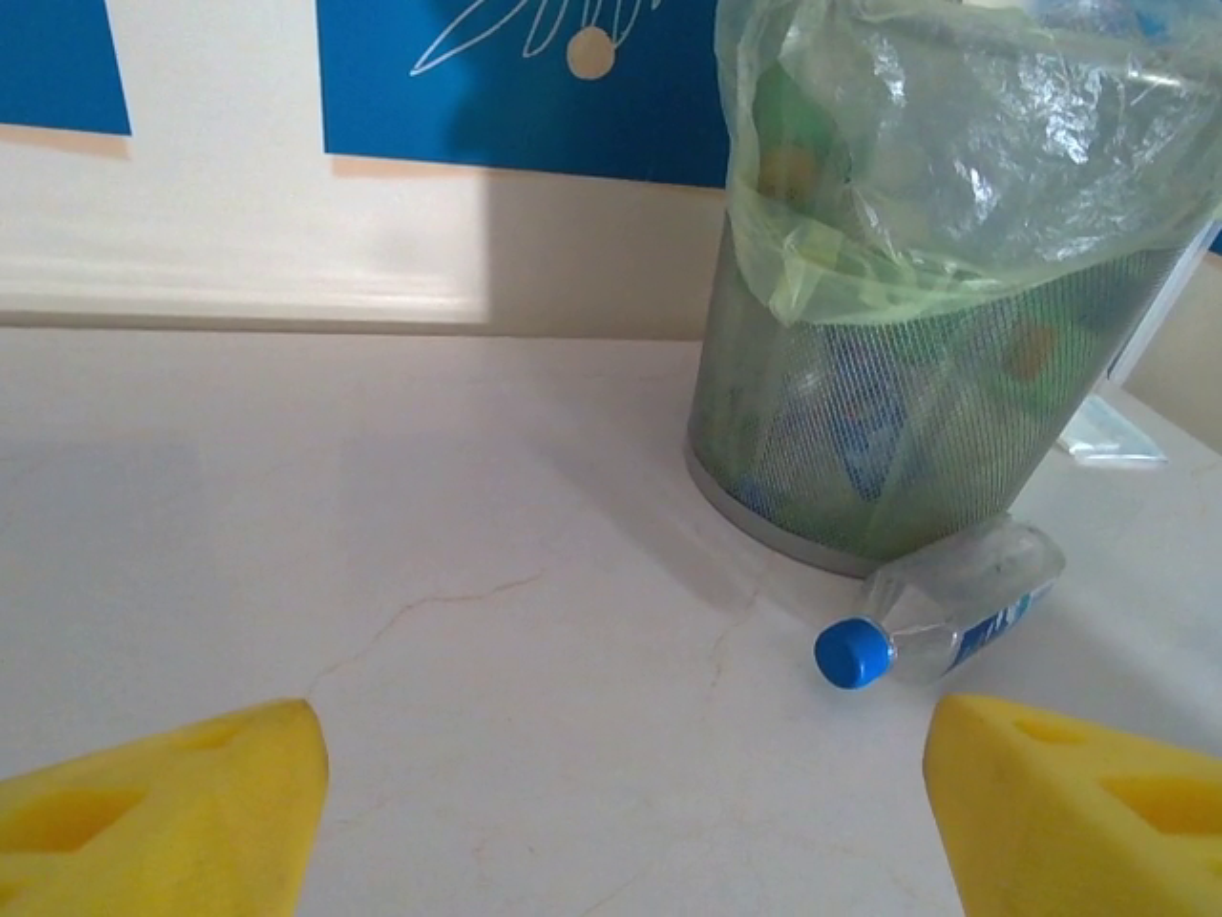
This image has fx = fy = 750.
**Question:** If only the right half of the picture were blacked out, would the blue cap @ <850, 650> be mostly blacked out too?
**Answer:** yes

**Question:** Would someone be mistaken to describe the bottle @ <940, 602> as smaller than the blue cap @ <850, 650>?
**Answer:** yes

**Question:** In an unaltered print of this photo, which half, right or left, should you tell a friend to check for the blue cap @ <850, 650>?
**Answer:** right

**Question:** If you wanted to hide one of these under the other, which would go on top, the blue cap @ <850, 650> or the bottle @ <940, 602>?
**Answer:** the bottle

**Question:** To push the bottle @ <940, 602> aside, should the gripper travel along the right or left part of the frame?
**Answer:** right

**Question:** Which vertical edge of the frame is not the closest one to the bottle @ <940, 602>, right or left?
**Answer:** left

